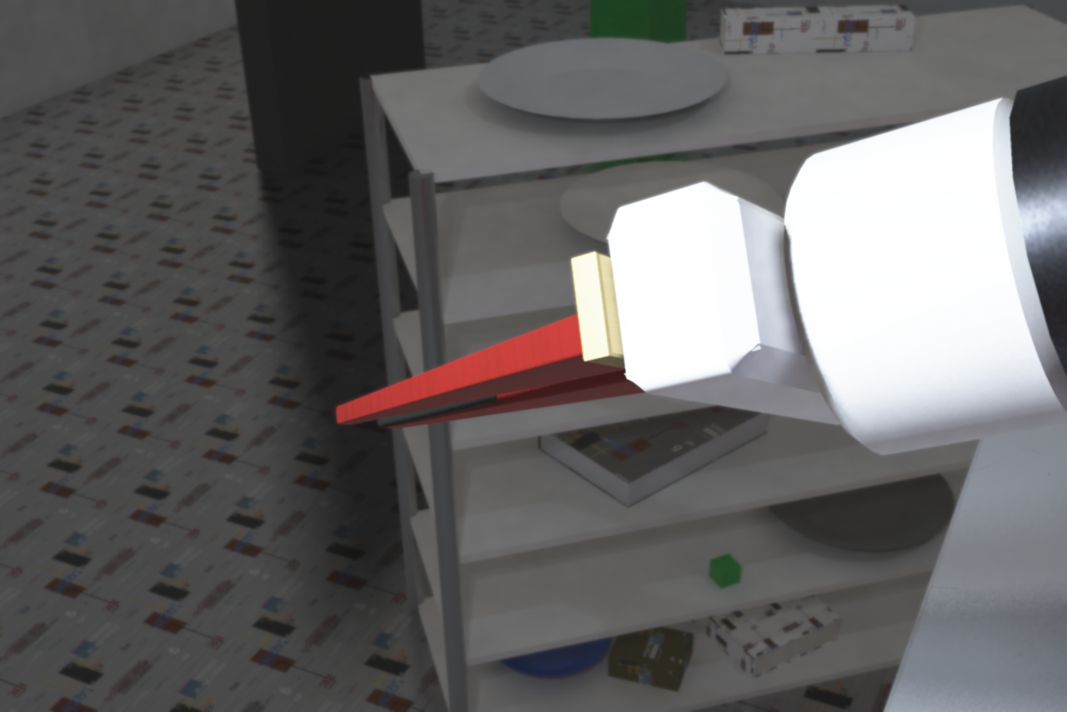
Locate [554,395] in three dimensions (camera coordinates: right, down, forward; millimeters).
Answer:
(5, 9, 308)

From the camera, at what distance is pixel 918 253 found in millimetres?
226

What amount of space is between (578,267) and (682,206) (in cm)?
2.2

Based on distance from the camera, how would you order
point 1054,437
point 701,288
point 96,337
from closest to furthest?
point 701,288 → point 1054,437 → point 96,337

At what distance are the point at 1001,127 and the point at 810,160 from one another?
3.7 cm

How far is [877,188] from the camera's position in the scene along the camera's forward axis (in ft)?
0.77

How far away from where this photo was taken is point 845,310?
0.765ft

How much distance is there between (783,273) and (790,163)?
1.25 m

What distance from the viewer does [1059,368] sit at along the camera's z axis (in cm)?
22.4

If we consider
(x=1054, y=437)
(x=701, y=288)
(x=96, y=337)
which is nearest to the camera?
(x=701, y=288)

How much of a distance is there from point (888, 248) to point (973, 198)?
0.052 ft

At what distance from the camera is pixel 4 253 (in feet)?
8.49

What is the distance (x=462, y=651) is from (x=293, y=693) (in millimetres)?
288

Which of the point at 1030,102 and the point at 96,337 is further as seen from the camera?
the point at 96,337

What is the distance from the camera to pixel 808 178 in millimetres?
247

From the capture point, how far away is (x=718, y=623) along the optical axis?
1.57 metres

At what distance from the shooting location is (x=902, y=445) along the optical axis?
249mm

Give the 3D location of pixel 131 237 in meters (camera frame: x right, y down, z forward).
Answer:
(-0.786, -0.232, 2.635)

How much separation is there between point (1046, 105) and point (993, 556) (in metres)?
0.35

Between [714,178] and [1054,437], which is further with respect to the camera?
[714,178]

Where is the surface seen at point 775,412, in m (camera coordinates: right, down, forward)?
(0.050, 0.012, 0.276)

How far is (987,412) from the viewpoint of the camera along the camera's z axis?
0.23 m
